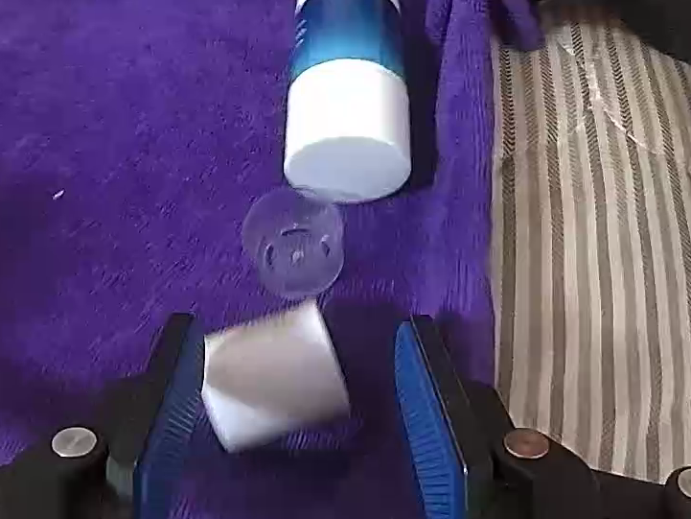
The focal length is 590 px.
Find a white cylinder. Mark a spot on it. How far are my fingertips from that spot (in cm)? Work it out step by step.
Where the fingertips would meet: at (304, 342), depth: about 12.9 cm
White cylinder: at (348, 102), depth: about 15.8 cm
Ahead = object depth - fingertip depth = 15.8 - 12.9 = 2.9 cm
Right of the fingertips: about 1.2 cm
Down from the fingertips: about -5.7 cm
Straight-line distance = sqrt(ahead^2 + right^2 + down^2) = sqrt(2.9^2 + 1.2^2 + (-5.7)^2) = 6.5 cm
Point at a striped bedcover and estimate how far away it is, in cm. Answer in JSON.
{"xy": [657, 335], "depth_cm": 15.0}
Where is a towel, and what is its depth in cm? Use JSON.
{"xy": [87, 145], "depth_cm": 20.3}
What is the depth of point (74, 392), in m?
0.156
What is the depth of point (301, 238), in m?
0.174
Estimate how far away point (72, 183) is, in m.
0.195
